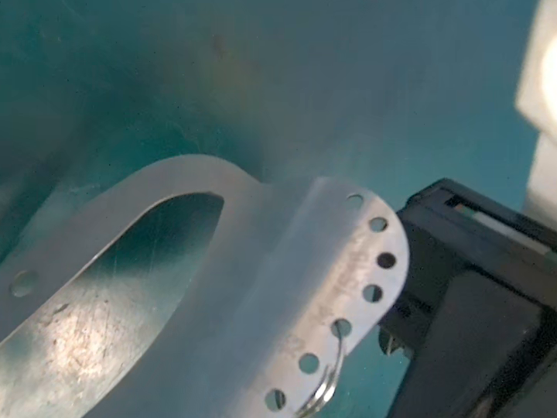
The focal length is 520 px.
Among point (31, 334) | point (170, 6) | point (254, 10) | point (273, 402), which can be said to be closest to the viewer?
point (273, 402)

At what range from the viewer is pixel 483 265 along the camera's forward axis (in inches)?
5.36

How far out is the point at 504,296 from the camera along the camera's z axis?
0.423ft

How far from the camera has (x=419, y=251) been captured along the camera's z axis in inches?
6.03

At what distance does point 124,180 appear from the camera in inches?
6.23

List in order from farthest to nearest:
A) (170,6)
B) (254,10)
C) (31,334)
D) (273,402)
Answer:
(254,10) → (170,6) → (31,334) → (273,402)

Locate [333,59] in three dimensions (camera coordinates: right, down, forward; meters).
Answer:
(0.021, -0.059, 0.237)

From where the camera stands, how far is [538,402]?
0.369 feet

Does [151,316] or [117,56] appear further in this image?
[151,316]

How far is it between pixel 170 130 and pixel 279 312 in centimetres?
7.5

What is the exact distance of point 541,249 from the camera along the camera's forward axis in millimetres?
139

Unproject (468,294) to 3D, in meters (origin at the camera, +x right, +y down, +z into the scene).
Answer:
(0.044, 0.020, 0.132)

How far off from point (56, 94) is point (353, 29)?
5.81 inches

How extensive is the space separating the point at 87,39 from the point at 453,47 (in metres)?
0.235

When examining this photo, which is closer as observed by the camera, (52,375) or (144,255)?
(52,375)

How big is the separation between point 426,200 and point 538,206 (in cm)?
3.1

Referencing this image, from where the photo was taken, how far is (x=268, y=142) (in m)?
0.214

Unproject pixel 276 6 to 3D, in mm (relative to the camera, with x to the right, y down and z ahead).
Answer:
(-3, -71, 206)

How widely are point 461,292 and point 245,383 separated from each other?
0.183ft

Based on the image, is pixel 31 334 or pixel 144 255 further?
pixel 144 255

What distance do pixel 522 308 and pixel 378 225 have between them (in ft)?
0.123

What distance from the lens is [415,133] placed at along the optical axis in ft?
0.999

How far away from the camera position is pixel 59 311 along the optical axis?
0.499 ft
